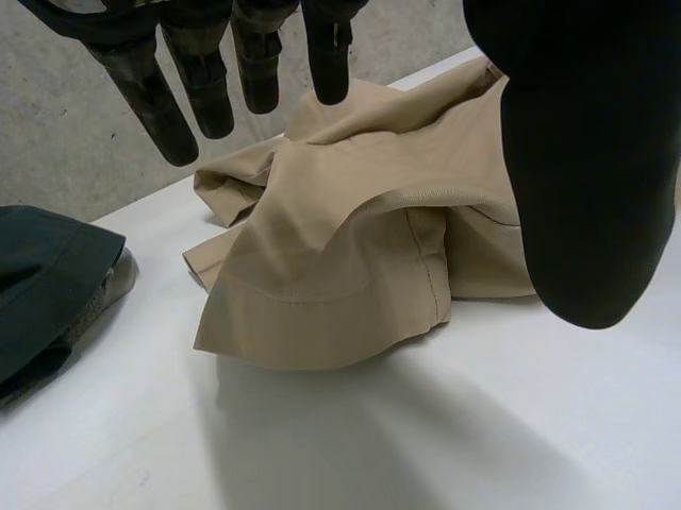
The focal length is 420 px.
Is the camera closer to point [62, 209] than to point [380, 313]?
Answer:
no
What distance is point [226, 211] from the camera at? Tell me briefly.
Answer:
Approximately 422 mm.
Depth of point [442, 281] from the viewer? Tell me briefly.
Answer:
I'd say 199 mm.
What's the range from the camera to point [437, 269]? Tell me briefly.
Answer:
I'd estimate 199 mm.
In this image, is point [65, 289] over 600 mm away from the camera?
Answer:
no
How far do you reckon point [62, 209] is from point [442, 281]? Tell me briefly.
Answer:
They're about 669 mm apart.
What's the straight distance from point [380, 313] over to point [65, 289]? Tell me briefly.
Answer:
About 215 mm, straight-line.
